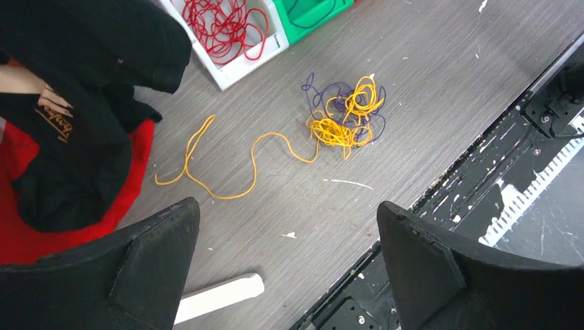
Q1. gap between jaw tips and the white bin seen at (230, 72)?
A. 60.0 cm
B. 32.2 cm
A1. B

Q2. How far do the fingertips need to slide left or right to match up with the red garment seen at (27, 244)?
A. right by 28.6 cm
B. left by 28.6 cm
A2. B

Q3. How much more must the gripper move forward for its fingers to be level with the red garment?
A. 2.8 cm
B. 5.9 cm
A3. B

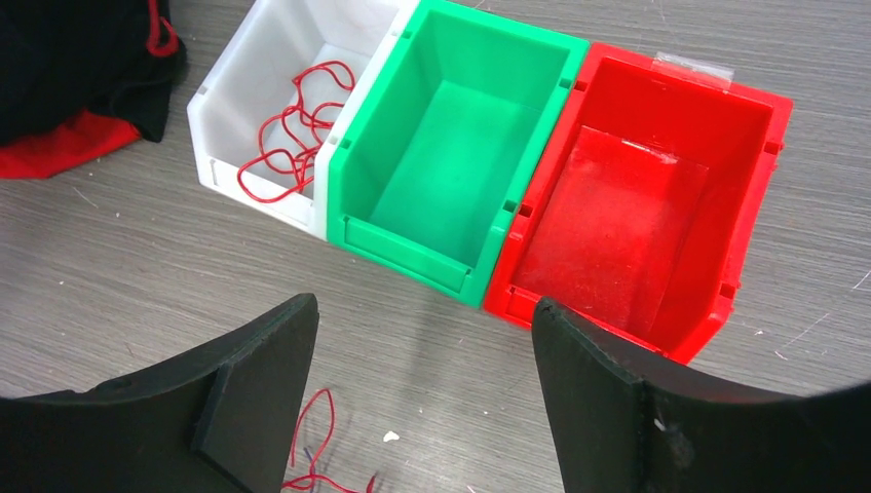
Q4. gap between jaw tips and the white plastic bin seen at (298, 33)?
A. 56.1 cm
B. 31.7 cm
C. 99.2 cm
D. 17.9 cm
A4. B

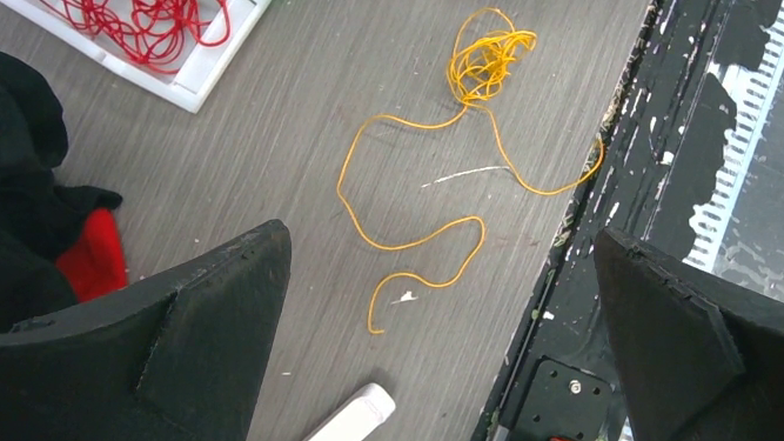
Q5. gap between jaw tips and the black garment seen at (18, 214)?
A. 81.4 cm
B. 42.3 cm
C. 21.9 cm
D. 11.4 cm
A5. B

